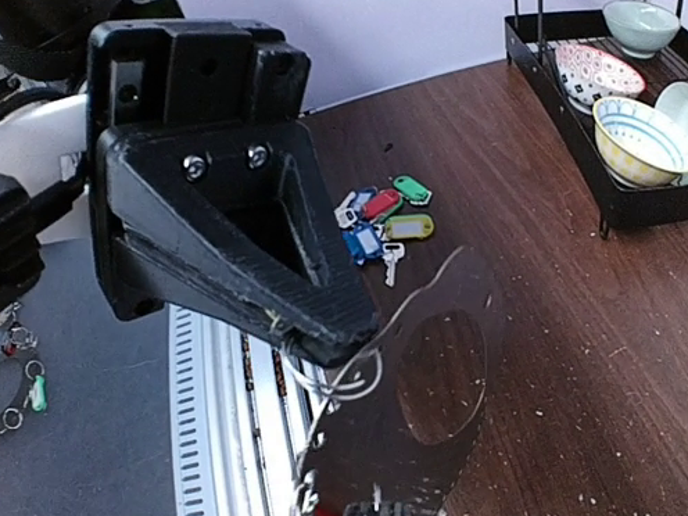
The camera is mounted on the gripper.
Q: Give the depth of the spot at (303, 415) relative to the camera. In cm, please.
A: 38.3 centimeters
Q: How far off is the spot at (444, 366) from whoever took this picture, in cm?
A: 37.8 centimeters
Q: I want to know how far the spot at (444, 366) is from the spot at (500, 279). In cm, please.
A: 10.1 centimeters
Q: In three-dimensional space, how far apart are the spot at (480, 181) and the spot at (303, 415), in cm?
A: 31.2 centimeters
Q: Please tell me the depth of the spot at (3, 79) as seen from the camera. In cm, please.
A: 92.1 centimeters
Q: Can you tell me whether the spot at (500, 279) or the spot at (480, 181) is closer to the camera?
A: The spot at (500, 279)
